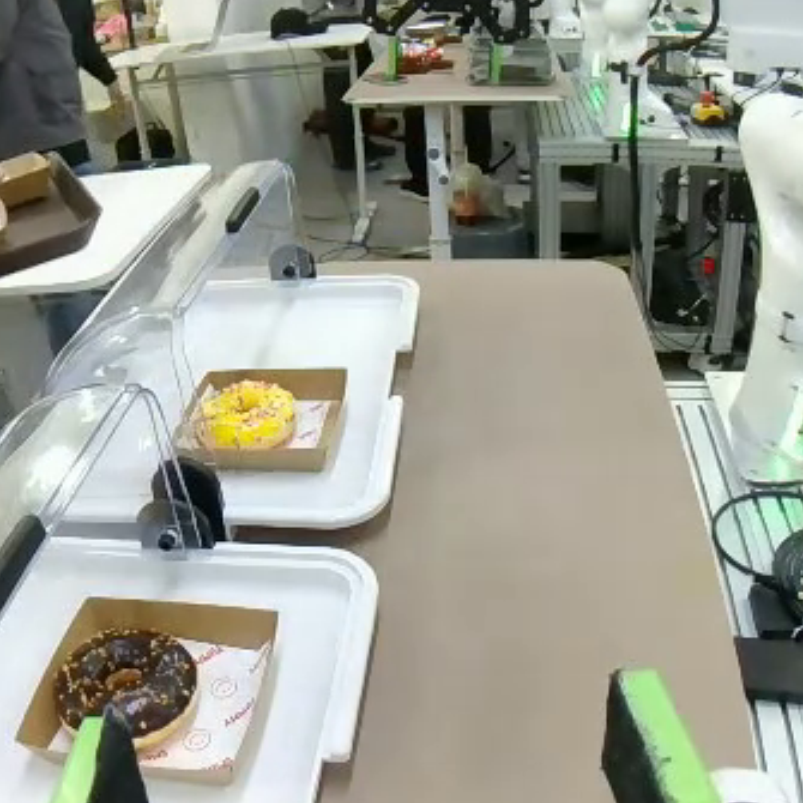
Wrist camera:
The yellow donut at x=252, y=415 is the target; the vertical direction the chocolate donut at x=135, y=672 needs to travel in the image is up.
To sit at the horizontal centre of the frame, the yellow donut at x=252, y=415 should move right.
